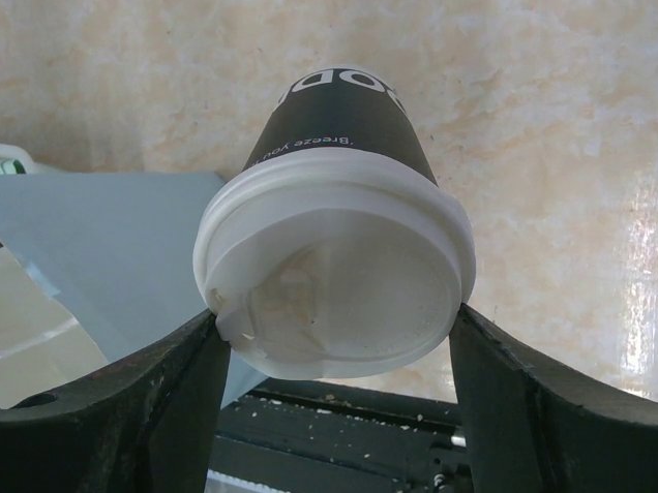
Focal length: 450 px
The point at (137,265) closer than the takeout coffee seen at (335,278)?
no
Is the point at (505,192) less than 90cm out from the lens?
yes
What's the depth of the point at (589,240) in this frame? Answer in a sentence.
The estimated depth of the point at (589,240) from the camera is 36cm.
the camera and the point at (604,343) less than 60cm apart?
yes
Is the point at (556,341) set back farther from the camera than the point at (186,448)?
yes
What's the camera's distance to the point at (442,420)? Answer in a sentence.
The range from the camera to the point at (442,420) is 45cm.
Estimate the real-world distance between the point at (186,448) and the takeout coffee seen at (335,278). Answer in a sentence.
As the crow flies, the point at (186,448) to the takeout coffee seen at (335,278) is 5cm.
